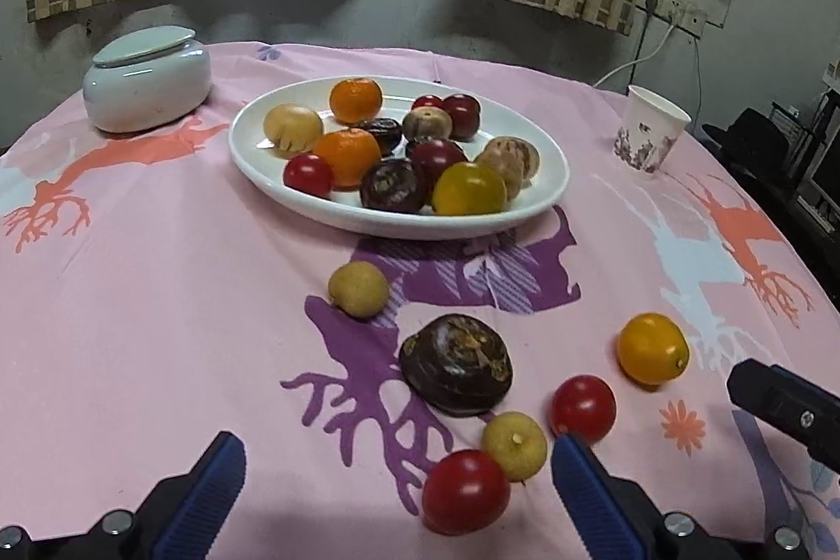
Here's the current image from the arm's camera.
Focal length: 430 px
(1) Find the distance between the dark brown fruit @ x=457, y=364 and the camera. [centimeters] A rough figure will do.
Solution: approximately 17 centimeters
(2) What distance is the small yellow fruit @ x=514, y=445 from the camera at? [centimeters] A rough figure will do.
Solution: approximately 15 centimeters
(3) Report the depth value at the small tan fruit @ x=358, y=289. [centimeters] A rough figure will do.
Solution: approximately 20 centimeters
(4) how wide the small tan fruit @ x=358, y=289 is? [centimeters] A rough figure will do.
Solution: approximately 3 centimeters
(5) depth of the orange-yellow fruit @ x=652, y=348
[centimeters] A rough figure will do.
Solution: approximately 19 centimeters
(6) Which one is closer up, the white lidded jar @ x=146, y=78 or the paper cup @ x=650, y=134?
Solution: the white lidded jar
